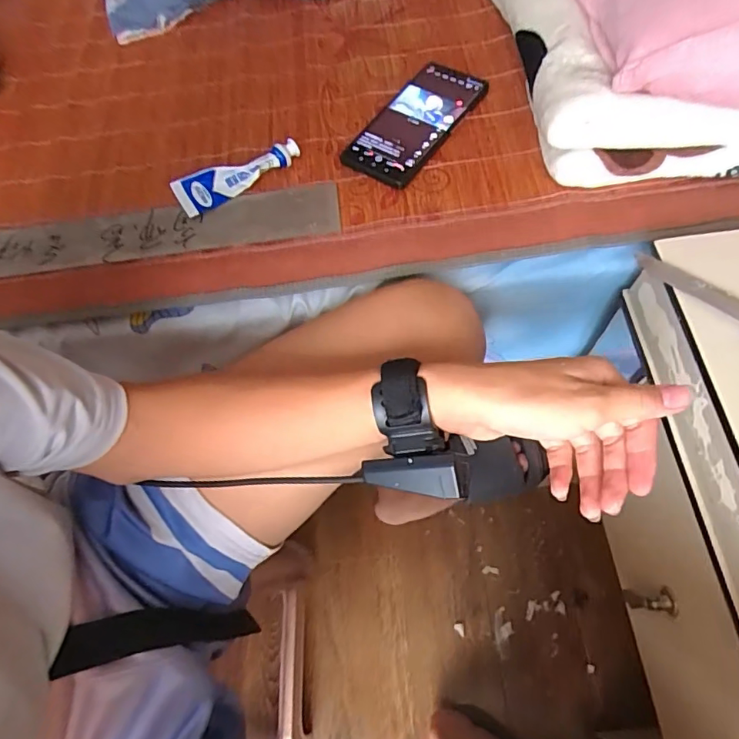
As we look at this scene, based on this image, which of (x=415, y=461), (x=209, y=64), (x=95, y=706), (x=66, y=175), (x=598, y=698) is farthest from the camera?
(x=598, y=698)

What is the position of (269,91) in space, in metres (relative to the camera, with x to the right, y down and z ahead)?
(-0.114, -0.316, 0.578)

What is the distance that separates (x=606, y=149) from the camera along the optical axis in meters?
0.434

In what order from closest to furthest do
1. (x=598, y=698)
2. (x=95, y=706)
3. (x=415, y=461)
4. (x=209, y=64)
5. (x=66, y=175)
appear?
(x=415, y=461)
(x=95, y=706)
(x=66, y=175)
(x=209, y=64)
(x=598, y=698)

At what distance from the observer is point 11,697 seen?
0.955ft

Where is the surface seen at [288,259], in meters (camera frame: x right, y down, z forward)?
(-0.075, -0.102, 0.472)

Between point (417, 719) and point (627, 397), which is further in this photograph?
point (417, 719)

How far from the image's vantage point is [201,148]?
0.541m

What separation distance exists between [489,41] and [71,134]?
0.482 m

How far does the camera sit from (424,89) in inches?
20.73

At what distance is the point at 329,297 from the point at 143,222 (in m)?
0.202

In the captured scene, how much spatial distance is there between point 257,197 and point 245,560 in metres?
0.342

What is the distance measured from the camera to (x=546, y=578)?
2.654ft

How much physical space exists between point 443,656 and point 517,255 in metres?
0.636

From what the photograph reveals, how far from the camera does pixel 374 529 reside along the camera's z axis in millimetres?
855

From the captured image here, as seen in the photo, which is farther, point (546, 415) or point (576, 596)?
point (576, 596)

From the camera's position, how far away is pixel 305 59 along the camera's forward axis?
1.958 feet

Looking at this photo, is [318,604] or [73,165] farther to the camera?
[318,604]

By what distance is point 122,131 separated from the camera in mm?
569

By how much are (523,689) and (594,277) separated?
0.621m

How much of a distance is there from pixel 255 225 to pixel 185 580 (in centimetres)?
32.6

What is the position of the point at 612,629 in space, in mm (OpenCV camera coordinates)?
(365, 391, 763)

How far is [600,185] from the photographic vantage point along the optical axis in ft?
1.511
